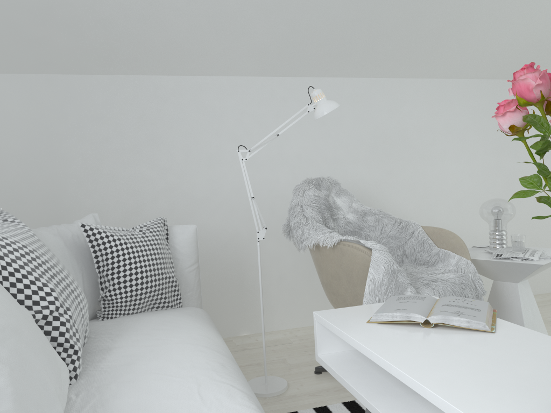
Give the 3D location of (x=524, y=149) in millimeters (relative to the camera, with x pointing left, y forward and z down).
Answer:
(-1861, 3568, -429)

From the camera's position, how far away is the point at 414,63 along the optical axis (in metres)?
3.17

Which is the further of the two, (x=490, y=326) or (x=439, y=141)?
(x=439, y=141)

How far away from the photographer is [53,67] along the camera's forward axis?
264 cm

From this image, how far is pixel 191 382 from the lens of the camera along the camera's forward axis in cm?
120

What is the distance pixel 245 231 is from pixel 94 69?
4.24 ft

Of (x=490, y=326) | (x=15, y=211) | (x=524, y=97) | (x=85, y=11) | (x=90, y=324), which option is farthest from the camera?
(x=15, y=211)

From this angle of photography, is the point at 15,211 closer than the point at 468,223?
Yes

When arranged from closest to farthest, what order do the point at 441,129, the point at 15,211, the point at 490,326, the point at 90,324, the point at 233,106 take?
the point at 490,326 → the point at 90,324 → the point at 15,211 → the point at 233,106 → the point at 441,129

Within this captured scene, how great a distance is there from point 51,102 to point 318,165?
5.36ft

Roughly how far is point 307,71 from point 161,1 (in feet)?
3.36

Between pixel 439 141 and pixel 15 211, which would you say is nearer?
pixel 15 211

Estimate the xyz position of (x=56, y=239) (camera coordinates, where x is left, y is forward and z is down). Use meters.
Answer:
(0.83, 1.81, 0.13)

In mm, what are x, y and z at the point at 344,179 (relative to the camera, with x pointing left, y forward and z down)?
(-461, 3179, -181)

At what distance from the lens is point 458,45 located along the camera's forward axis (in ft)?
10.2

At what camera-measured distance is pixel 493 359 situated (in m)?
1.06

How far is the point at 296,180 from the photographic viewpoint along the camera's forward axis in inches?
122

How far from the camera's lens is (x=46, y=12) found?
2.34 m

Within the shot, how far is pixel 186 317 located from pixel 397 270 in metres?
0.84

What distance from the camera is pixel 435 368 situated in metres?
1.03

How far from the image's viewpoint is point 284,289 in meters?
3.08

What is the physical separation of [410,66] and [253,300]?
1860 millimetres

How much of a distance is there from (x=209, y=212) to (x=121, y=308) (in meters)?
1.18
